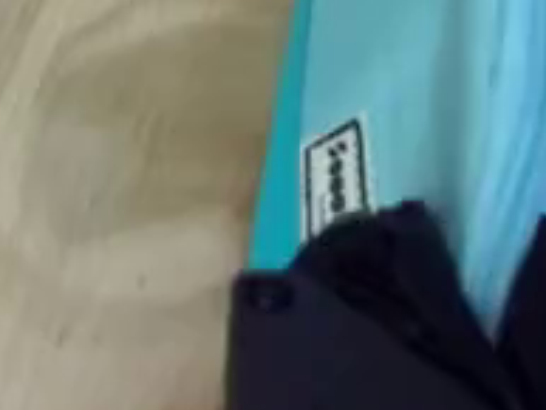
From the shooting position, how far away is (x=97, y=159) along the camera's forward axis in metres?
0.30

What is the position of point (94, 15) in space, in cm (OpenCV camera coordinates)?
(-5.8, -6.1, 32.7)

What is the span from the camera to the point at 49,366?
0.27 m

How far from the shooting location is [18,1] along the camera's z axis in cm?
33.0

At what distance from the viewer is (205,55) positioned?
32.0 cm

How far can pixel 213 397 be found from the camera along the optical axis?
26.3cm

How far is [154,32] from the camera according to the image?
324mm

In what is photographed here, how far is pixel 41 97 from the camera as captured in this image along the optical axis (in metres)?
0.31

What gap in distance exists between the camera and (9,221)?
288 millimetres

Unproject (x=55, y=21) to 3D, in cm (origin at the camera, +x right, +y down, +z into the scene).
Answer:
(-7.0, -5.9, 32.6)

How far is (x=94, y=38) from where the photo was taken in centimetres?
32.3
